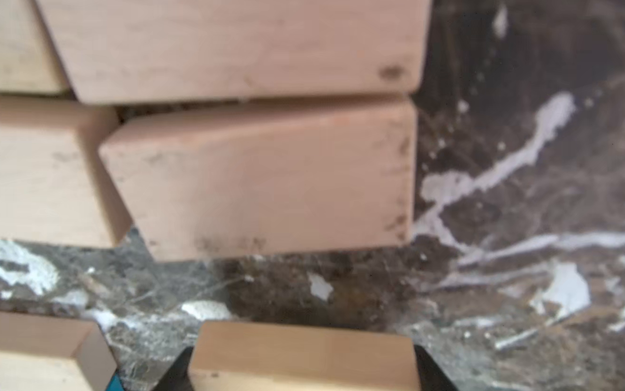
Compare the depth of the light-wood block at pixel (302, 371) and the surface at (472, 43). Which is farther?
the light-wood block at pixel (302, 371)

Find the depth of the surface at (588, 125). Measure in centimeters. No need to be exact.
roughly 7 cm

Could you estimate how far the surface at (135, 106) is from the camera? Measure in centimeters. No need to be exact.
roughly 7 cm

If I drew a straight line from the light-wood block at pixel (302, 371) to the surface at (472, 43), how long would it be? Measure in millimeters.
roughly 81 mm

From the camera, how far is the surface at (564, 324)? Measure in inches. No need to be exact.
roughly 4 in

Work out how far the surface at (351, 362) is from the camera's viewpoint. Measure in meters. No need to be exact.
roughly 0.09 m

